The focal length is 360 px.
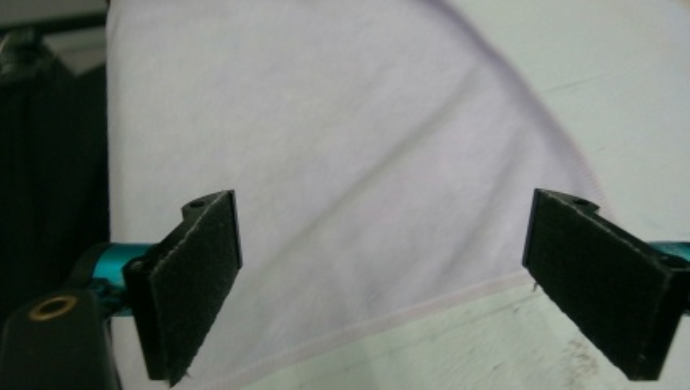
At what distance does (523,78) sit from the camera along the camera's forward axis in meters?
0.278

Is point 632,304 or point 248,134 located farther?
point 248,134

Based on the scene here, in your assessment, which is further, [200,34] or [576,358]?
[200,34]

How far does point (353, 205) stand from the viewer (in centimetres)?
21.9

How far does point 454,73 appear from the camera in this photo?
0.278 meters

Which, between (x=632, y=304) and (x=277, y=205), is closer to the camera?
(x=632, y=304)

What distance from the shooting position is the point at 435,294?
19.4 cm

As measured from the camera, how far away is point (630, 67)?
11.33 inches

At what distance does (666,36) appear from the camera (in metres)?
0.309

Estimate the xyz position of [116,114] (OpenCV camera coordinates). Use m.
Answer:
(-0.165, -0.058, 0.254)

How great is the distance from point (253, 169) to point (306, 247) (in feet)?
0.215

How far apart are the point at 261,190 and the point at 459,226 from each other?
0.124 meters

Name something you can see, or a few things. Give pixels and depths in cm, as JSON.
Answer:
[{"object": "towel", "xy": [326, 163], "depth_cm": 23.4}]

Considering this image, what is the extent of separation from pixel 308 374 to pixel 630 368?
0.456 feet

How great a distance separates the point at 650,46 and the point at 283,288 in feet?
1.186

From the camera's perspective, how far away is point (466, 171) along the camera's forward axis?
23.4 cm

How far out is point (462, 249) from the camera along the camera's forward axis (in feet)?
0.679

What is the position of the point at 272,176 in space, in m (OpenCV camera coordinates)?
(-0.046, -0.012, 0.229)
